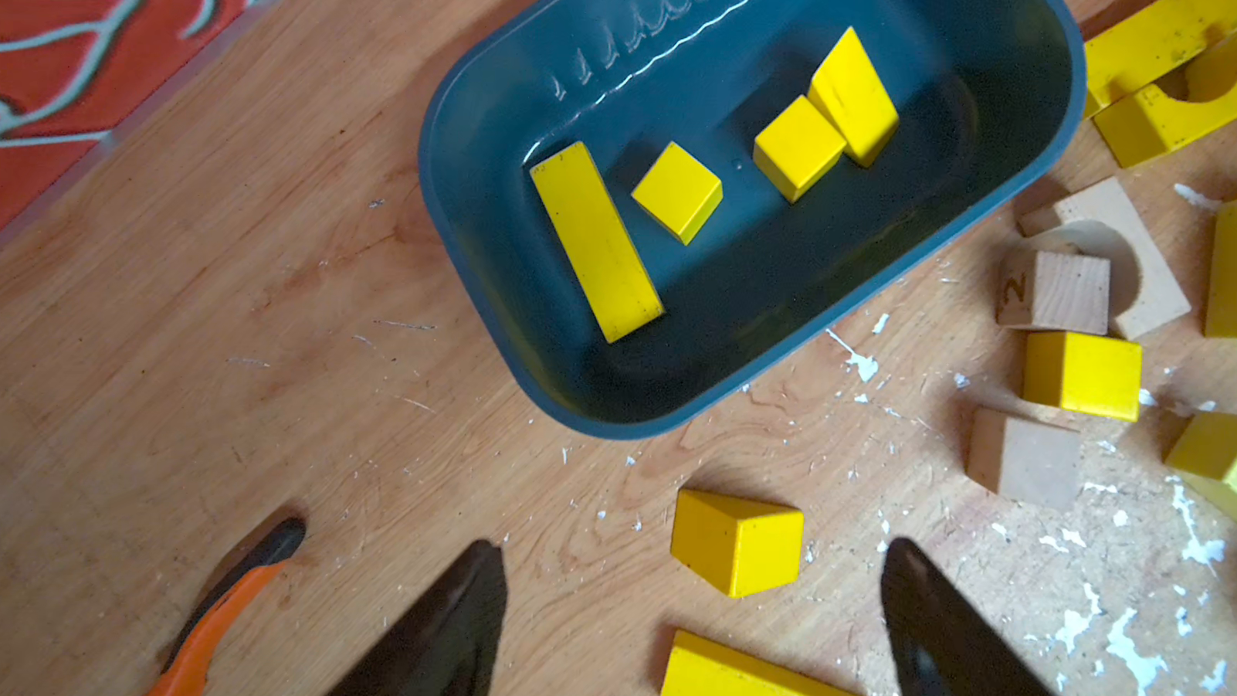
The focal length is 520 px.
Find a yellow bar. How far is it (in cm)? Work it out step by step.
Pixel: (615, 283)
Edge pixels: (555, 155), (636, 327)
Size in pixels = √((636 − 555)² + (327 − 155)²) = 190 px
Physical size ≈ 8.8 cm
Depth = focal length × physical size / size in pixels = 520 × 8.8 / 190 = 24.1 cm
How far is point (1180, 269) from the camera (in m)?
0.24
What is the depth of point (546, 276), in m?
0.26
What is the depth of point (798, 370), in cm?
24.8
